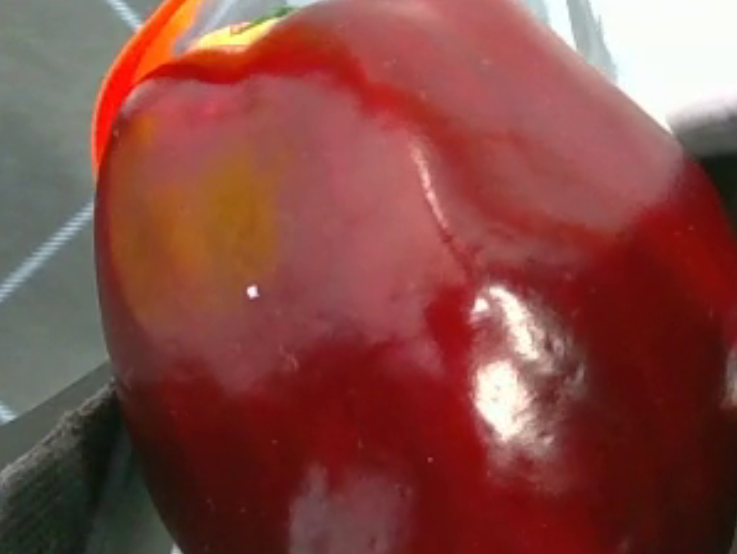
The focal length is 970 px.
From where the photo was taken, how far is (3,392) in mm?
279

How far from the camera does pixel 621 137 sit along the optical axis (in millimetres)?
97

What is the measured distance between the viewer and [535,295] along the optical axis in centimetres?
8.4

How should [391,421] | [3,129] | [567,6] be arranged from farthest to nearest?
1. [567,6]
2. [3,129]
3. [391,421]

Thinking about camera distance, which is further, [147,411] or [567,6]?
[567,6]

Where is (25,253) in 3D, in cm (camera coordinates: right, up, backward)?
(-9.5, 0.7, -28.1)

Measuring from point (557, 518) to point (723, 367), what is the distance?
0.087 feet

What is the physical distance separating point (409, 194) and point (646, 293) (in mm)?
25

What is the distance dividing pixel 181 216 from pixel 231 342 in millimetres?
13

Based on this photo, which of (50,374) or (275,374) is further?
(50,374)

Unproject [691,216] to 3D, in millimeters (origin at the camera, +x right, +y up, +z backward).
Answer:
(34, 6, -99)

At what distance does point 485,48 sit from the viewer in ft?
0.31

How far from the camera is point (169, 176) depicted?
3.78 inches

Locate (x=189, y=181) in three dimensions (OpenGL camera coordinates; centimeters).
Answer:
(-1.7, 0.9, -9.5)

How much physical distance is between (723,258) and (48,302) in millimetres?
222

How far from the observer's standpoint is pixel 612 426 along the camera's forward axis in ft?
0.29

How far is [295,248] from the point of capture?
0.292 ft

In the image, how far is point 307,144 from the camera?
0.09 meters

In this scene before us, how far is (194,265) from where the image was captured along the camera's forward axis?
9.4 centimetres

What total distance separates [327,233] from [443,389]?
0.057 ft

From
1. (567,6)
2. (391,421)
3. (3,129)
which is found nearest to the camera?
(391,421)

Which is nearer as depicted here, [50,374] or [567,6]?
[50,374]
